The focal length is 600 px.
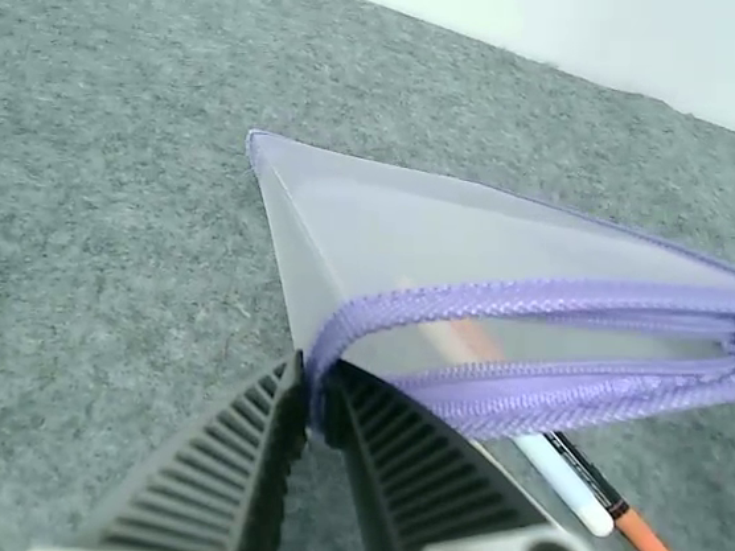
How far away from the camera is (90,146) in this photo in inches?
11.19

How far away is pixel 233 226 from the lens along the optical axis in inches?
11.35

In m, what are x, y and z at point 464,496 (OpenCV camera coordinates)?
(0.014, 0.031, 0.086)

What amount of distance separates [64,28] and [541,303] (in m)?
0.31

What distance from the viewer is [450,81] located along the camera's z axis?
42.8cm

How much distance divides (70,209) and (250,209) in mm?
81

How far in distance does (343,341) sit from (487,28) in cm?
42.8

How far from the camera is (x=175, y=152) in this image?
30.1 centimetres

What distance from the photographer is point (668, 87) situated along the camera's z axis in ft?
1.70

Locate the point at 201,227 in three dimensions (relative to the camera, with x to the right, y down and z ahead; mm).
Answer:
(-79, -23, 281)

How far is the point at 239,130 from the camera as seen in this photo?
32.6 cm

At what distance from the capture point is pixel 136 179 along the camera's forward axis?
0.929 feet

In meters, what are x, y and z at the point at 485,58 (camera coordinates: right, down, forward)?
(0.091, -0.167, 0.463)

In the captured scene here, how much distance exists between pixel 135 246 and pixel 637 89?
44.6 cm

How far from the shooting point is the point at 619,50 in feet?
1.61

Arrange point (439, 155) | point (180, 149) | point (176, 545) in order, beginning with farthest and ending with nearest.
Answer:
1. point (439, 155)
2. point (180, 149)
3. point (176, 545)

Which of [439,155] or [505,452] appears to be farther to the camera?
[439,155]

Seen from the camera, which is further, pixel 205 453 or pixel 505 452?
pixel 505 452

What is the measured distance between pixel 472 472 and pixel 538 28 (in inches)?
18.19

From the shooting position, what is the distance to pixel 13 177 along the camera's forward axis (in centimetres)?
26.0

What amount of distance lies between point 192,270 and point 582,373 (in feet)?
0.60

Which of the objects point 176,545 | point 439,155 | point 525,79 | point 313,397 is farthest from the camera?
point 525,79

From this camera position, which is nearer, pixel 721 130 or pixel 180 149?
pixel 180 149
